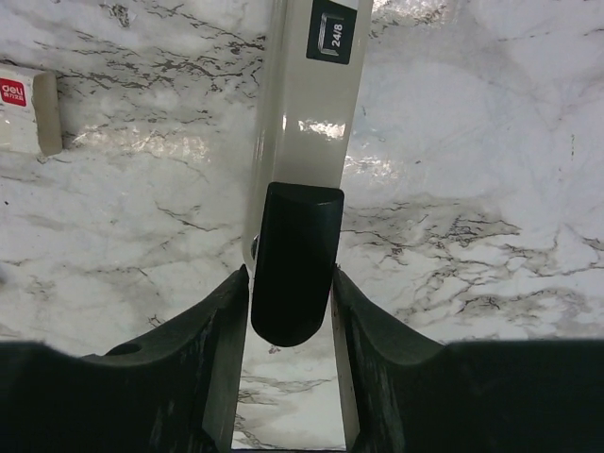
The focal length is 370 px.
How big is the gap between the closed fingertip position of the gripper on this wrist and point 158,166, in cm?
7.6

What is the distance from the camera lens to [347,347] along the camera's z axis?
0.288ft

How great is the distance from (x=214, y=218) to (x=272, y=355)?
100 millimetres

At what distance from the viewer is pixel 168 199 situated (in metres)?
0.171

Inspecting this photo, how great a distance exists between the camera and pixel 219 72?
146 millimetres

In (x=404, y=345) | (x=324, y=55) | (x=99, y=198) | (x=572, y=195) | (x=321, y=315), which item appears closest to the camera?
(x=404, y=345)

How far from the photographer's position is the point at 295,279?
12.4 centimetres

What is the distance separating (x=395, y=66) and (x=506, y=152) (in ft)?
0.228

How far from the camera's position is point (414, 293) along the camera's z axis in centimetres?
21.3

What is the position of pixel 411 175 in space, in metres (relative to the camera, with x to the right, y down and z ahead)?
(0.051, -0.025, 0.175)

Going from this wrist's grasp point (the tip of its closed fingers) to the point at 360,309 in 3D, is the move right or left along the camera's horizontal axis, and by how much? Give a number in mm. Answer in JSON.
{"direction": "right", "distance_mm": 21}

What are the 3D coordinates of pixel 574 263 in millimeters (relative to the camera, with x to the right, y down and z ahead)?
(156, 20, 212)

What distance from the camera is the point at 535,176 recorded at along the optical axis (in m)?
0.181

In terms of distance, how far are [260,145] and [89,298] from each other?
0.412ft

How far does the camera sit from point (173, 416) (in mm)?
62

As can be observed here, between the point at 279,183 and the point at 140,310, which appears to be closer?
the point at 279,183

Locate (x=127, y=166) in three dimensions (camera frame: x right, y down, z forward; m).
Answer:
(-0.077, -0.027, 0.162)

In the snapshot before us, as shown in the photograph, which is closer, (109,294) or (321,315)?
(321,315)

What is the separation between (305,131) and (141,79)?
0.077 meters

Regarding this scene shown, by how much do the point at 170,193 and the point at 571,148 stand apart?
19.1cm

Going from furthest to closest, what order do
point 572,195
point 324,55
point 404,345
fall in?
1. point 572,195
2. point 324,55
3. point 404,345

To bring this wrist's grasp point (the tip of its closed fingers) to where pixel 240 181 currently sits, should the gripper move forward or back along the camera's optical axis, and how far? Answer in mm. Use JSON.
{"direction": "forward", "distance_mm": 21}

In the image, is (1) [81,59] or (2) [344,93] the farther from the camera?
(1) [81,59]

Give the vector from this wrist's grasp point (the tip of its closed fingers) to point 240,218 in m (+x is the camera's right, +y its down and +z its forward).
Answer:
(-0.025, -0.024, 0.030)

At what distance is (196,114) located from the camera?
0.153m

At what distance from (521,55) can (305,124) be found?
0.106 metres

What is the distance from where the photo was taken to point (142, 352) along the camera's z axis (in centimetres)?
7.0
